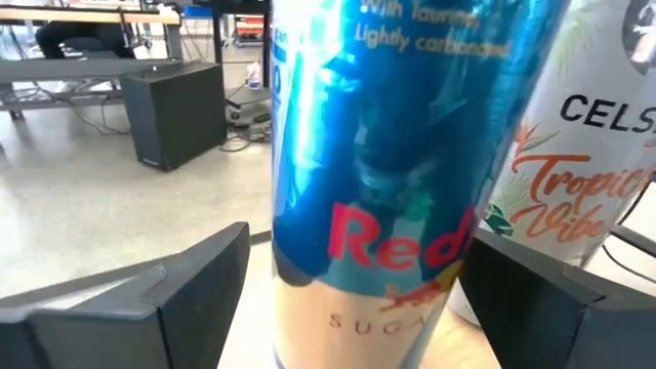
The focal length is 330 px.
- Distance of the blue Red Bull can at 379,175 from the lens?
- Approximately 59 mm.
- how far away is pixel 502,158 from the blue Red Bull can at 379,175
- Approximately 26 mm.
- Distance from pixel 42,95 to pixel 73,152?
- Approximately 695 mm.
